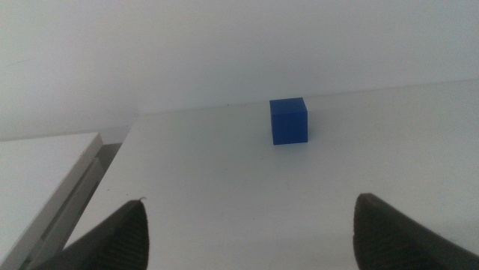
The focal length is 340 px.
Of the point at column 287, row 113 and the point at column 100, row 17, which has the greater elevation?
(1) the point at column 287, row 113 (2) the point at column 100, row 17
2

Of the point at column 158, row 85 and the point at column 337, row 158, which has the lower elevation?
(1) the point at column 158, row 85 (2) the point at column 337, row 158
2

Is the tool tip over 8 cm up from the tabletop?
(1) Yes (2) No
1

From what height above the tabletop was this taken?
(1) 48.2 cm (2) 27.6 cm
2

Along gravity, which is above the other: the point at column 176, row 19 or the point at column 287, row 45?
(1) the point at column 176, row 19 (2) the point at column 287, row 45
1

